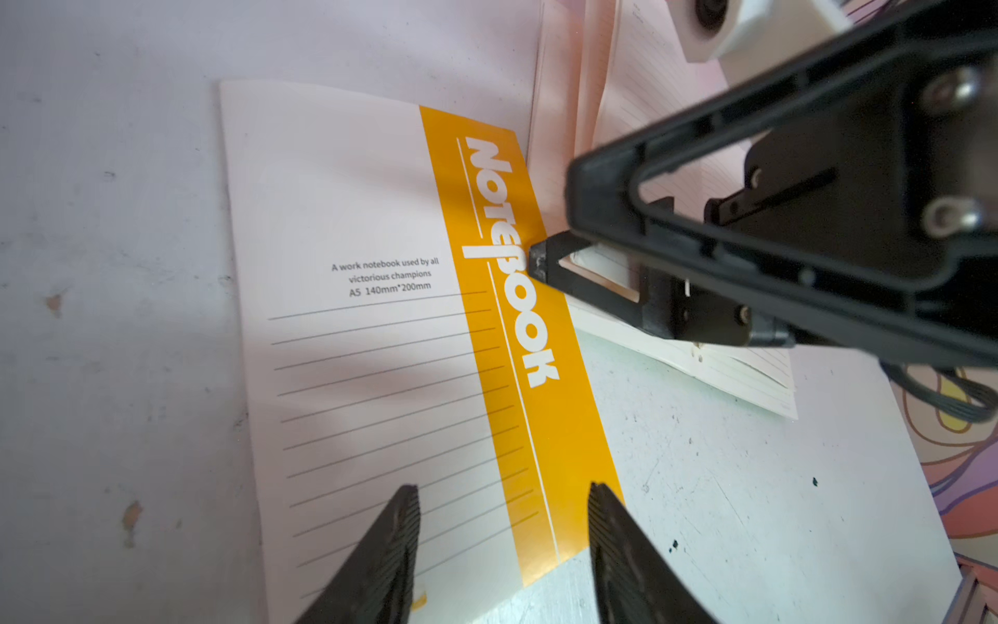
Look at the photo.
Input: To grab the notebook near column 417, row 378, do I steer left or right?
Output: Left.
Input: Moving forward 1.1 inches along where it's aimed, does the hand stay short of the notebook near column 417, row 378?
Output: Yes.
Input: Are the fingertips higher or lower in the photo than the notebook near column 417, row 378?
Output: Lower.
